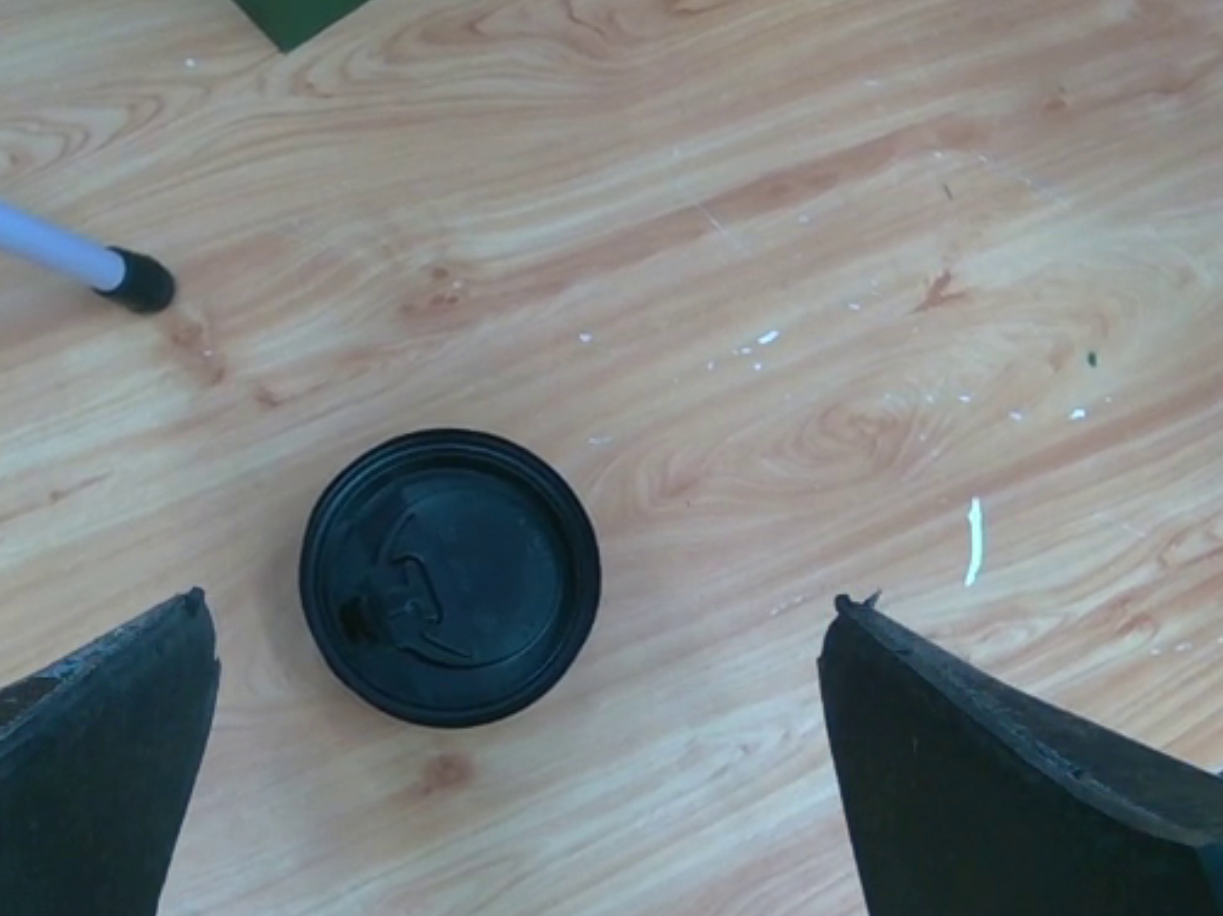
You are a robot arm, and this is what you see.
Prompt: With the gripper opened to 200 mm, will the black lid fit between the fingers? Answer yes or no.
Response: yes

Prompt: depth of the black lid
Report lengths in millimeters. Leave out the unit.
Response: 339

